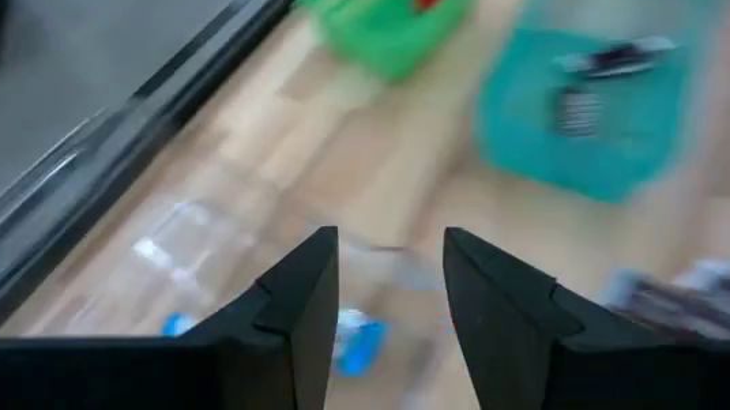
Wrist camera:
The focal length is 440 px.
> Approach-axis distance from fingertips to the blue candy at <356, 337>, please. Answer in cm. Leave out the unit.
11.6
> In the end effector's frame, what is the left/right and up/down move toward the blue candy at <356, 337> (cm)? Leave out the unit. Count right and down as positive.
(-0.8, +12.8)
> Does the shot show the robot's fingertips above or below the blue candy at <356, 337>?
above
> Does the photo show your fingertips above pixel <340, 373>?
yes
